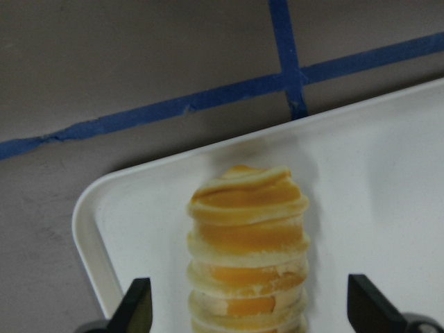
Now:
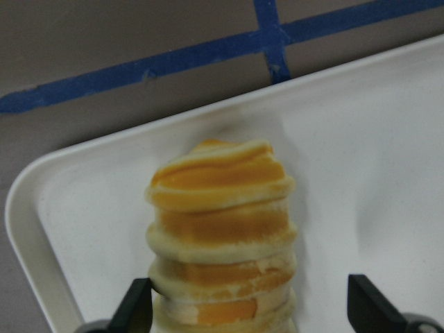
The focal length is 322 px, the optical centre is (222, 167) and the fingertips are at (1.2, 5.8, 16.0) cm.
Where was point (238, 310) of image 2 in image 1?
[259, 305]
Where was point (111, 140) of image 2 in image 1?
[158, 164]
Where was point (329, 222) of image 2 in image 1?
[337, 233]
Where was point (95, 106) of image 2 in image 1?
[144, 134]
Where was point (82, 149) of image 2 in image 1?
[134, 171]
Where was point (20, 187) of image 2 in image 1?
[84, 201]
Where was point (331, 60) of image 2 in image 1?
[342, 98]
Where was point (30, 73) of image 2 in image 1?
[93, 107]
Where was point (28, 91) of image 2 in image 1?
[90, 121]
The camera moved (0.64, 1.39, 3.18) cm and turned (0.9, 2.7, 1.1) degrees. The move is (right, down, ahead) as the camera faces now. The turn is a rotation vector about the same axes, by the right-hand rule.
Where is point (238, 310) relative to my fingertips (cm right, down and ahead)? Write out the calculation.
In image 1: (259, 305)
Lens distortion: small
With the camera's turn undone = (259, 305) rotated by (-0.9, -2.7, -1.1) degrees = (247, 310)
Shift in x = 247 − 238 = 9 px, too small to triangulate
Estimated depth ≈ 13.1 cm
Right of the camera = (x − centre x) × depth ÷ focal length = (238 − 222) × 13.1 ÷ 322 = 0.7 cm
Down from the camera = (y − centre y) × depth ÷ focal length = (310 − 167) × 13.1 ÷ 322 = 5.8 cm
From the fingertips = (right, down, depth) − fingertips = (0.7, 5.8, 13.1) − (1.2, 5.8, 16.0) = (-0.5, 0.0, -2.9) cm
Between the fingers? maybe
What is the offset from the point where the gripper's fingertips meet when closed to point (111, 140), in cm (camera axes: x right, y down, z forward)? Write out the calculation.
In image 1: (158, 164)
Lens distortion: small
With the camera's turn undone = (158, 164) rotated by (-0.9, -2.7, -1.1) degrees = (142, 170)
Shift in x = 142 − 111 = 31 px
Pixels from centre = 142 − 222 = -80 px
Depth = (focal length × move right − pixels from centre × move ahead) ÷ shift = (322 × 0.64 − (-80) × 3.18) ÷ 31 = (206.08 − (-254.4)) ÷ 31 = 460.48 ÷ 31 = 14.9 cm
Right of the camera = (x − centre x) × depth ÷ focal length = (111 − 222) × 14.9 ÷ 322 = -5.1 cm
Down from the camera = (y − centre y) × depth ÷ focal length = (140 − 167) × 14.9 ÷ 322 = -1.2 cm
From the fingertips = (right, down, depth) − fingertips = (-5.1, -1.2, 14.9) − (1.2, 5.8, 16.0) = (-6.3, -7.0, -1.1) cm
Between the fingers? no
